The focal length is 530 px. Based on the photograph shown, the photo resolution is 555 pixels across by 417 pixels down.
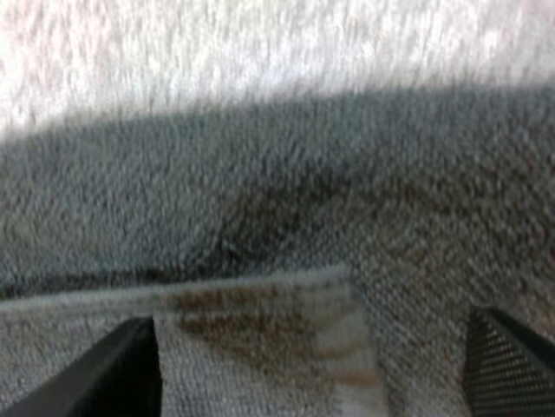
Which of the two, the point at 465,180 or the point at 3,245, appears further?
the point at 3,245

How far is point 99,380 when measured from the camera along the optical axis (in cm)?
7.7

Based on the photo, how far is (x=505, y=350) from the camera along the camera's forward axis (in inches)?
3.68

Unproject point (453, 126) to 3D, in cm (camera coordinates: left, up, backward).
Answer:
(-3.7, 2.0, -11.6)

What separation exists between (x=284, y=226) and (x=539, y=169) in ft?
0.19

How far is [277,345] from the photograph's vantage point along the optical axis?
0.14 m

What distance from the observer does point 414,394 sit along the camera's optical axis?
130mm

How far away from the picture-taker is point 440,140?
0.383ft

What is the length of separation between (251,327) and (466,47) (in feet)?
0.27

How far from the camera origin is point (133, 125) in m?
0.13

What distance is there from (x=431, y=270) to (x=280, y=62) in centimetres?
5.9

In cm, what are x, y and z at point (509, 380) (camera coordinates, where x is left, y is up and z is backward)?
(-3.9, -2.8, -9.2)

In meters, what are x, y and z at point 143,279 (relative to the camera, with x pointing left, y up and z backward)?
(0.037, -0.016, -0.139)

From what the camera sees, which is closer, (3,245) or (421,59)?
(421,59)

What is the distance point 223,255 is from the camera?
0.13 m

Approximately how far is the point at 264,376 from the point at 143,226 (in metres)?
0.05

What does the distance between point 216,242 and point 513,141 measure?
0.07 metres

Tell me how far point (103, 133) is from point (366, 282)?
76mm

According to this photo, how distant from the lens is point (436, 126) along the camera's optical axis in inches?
4.59

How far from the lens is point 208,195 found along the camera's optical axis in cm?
13.0
